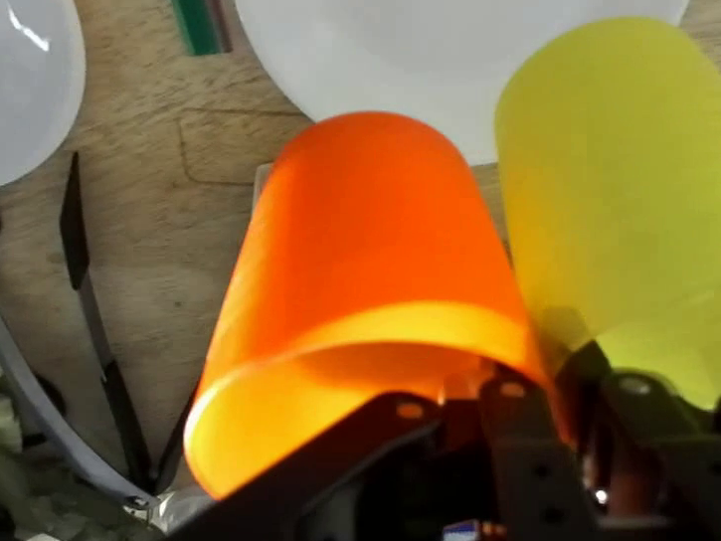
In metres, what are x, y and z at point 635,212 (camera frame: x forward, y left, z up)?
(0.146, -0.056, 0.012)

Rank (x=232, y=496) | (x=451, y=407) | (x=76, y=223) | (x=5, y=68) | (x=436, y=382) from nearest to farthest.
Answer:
(x=232, y=496) < (x=451, y=407) < (x=436, y=382) < (x=5, y=68) < (x=76, y=223)

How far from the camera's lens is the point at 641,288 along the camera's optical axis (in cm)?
13.6

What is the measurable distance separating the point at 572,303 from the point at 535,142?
0.167 feet

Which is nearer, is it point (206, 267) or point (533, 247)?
point (533, 247)

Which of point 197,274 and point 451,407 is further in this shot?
point 197,274

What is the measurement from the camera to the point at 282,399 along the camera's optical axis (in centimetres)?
18.3

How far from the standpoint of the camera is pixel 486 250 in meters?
0.16

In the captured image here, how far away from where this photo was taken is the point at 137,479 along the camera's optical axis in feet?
1.68

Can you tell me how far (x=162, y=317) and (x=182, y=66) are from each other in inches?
6.36

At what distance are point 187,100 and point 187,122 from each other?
0.01 meters

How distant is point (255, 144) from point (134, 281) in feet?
0.38

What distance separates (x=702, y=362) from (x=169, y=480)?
0.42 m

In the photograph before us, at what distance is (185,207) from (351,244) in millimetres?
235

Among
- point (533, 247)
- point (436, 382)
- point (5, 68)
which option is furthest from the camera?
point (5, 68)

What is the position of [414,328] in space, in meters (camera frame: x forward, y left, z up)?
(0.133, -0.010, -0.011)

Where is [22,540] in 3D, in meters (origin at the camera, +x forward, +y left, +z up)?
(0.567, 0.255, -0.205)

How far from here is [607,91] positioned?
171 millimetres

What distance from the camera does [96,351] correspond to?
42.6 cm

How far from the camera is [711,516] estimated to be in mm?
86

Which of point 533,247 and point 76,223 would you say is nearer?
point 533,247

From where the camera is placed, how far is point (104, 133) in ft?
1.11

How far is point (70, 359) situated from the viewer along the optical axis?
1.470 feet
